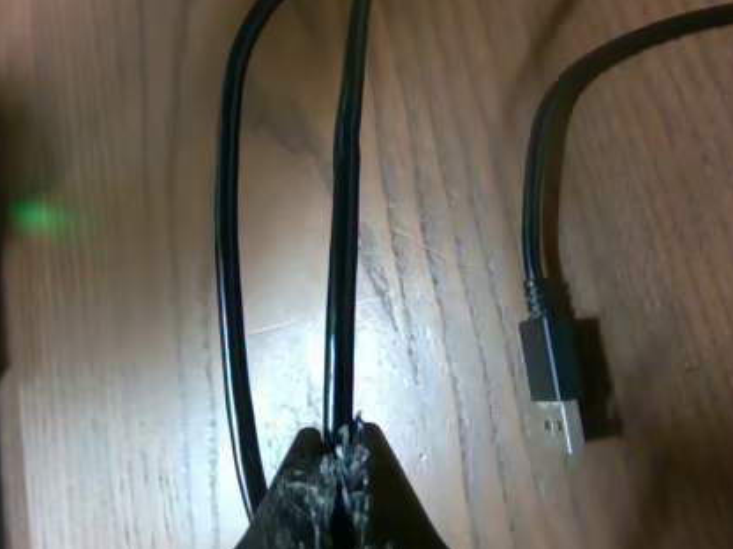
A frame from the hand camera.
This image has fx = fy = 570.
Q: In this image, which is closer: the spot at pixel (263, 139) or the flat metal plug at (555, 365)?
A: The flat metal plug at (555, 365), it seems.
